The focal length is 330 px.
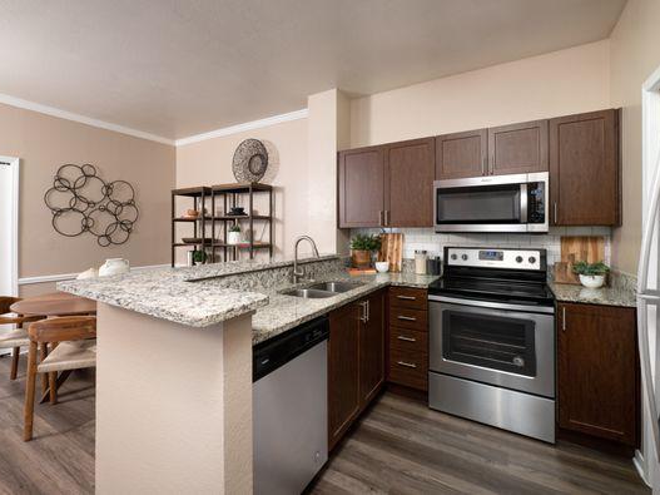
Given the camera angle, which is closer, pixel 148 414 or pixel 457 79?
pixel 148 414

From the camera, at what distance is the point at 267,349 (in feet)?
4.24

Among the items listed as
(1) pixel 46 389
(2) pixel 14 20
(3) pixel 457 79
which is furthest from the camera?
(3) pixel 457 79

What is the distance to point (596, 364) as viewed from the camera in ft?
6.52

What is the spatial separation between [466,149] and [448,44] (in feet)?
2.61

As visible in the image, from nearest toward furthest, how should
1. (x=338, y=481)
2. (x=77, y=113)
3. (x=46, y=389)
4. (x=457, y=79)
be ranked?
(x=338, y=481)
(x=46, y=389)
(x=457, y=79)
(x=77, y=113)

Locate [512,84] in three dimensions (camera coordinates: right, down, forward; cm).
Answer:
(152, -136, 282)

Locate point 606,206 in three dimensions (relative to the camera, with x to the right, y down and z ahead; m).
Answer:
(1.86, -0.28, 2.32)

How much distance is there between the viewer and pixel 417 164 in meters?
2.92

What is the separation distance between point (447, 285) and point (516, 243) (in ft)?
2.66

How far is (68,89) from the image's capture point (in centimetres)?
310

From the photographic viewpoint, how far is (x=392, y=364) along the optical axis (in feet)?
8.58

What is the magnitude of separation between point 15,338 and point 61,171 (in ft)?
6.76

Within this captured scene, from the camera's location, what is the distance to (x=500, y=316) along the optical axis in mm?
2211

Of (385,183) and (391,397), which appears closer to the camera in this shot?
(391,397)

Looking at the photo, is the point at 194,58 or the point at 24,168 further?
the point at 24,168

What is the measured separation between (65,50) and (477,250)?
11.9ft

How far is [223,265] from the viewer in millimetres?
2262

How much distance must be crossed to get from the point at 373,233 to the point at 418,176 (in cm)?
78

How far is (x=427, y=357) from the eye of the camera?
8.12ft

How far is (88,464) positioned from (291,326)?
1.53 meters

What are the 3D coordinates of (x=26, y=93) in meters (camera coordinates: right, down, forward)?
(-3.02, -1.54, 3.16)

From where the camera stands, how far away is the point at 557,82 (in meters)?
2.68
